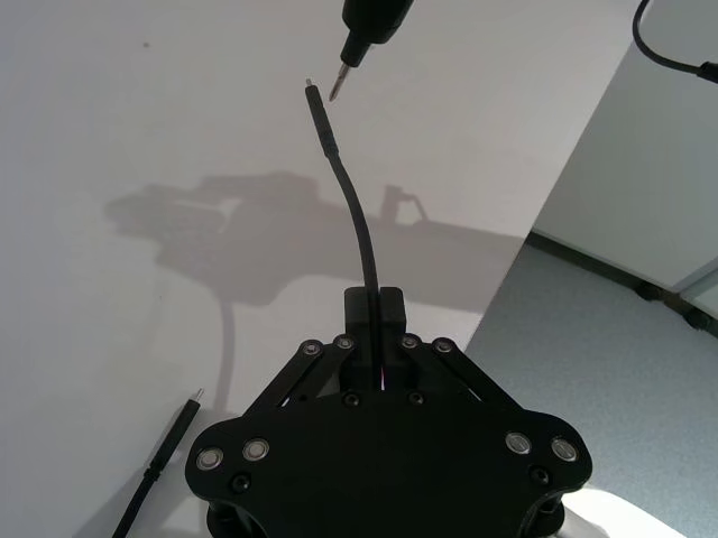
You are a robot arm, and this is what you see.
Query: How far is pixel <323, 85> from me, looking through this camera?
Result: Roughly 14.3 inches from the viewpoint.
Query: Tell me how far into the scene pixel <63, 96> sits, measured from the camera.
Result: Approximately 12.3 inches.
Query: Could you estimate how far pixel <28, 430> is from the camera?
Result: Approximately 8.0 inches.
